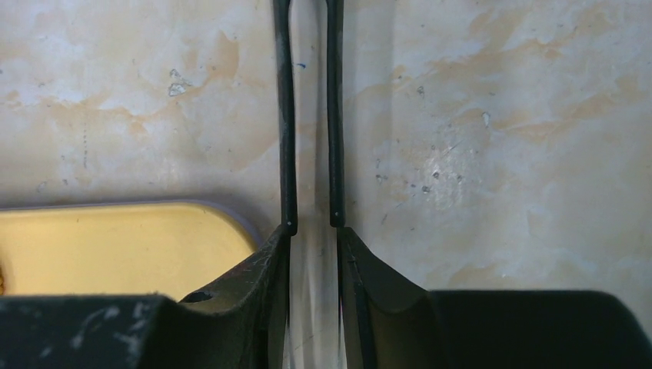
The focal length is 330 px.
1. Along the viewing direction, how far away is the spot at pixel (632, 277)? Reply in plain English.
That's 14.3 centimeters.
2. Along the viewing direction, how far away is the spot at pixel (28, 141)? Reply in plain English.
That's 16.2 centimeters.
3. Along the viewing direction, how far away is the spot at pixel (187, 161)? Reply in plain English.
That's 15.5 centimeters.
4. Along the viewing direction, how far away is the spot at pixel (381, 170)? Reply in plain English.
That's 14.8 centimeters.
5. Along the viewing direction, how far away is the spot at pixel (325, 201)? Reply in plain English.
That's 15.2 centimeters.
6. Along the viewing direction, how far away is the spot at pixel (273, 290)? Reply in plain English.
That's 9.1 centimeters.
